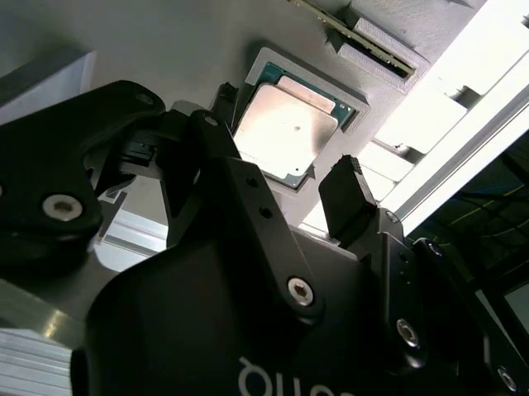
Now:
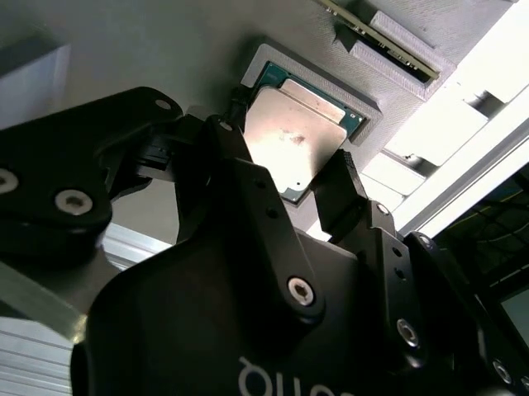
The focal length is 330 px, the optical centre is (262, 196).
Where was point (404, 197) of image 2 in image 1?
[395, 183]
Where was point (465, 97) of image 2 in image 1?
[447, 91]
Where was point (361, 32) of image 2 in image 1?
[348, 36]
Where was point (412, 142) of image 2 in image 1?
[400, 132]
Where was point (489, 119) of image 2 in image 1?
[468, 110]
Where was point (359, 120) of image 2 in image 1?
[349, 110]
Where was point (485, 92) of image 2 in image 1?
[464, 86]
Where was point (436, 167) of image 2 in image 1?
[423, 155]
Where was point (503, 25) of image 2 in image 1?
[474, 26]
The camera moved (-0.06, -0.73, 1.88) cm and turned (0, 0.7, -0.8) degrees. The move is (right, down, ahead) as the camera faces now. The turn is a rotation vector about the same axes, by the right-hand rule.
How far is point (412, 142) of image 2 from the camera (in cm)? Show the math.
Match in image 1: (400, 132)
Lens distortion: small
With the camera's turn undone = (400, 132) rotated by (0, -0.7, 0.8) degrees = (396, 134)
Shift in x = 396 − 412 = -16 px
Pixels from centre = 396 − 262 = 134 px
Depth = (focal length × move right − pixels from centre × move ahead) ÷ shift = (330 × (-0.06) − 134 × 1.88) ÷ (-16) = (-19.8 − 251.92) ÷ (-16) = -271.72 ÷ (-16) = 17.0 cm
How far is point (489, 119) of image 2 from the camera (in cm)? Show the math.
Match in image 1: (468, 110)
Lens distortion: small
With the camera's turn undone = (468, 110) rotated by (0, -0.7, 0.8) degrees = (464, 113)
Shift in x = 464 − 489 = -25 px
Pixels from centre = 464 − 262 = 202 px
Depth = (focal length × move right − pixels from centre × move ahead) ÷ shift = (330 × (-0.06) − 202 × 1.88) ÷ (-25) = (-19.8 − 379.76) ÷ (-25) = -399.56 ÷ (-25) = 16.0 cm
